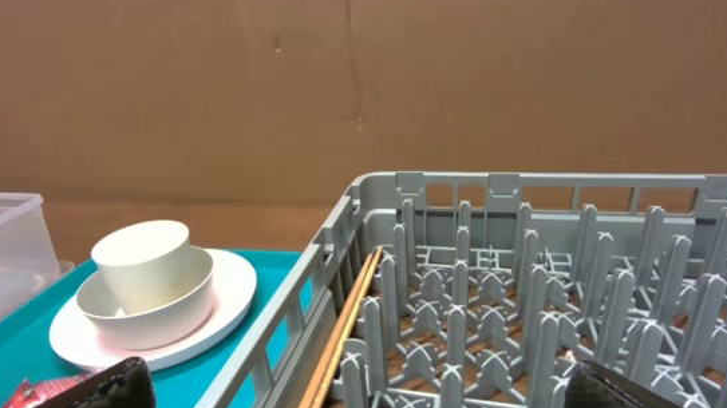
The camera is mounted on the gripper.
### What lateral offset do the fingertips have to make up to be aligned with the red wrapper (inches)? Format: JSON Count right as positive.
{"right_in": -9.6}

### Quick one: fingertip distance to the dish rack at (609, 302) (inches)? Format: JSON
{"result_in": 10.3}

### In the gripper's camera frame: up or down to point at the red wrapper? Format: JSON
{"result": "down"}

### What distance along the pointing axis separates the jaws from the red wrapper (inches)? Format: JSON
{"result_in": 6.1}

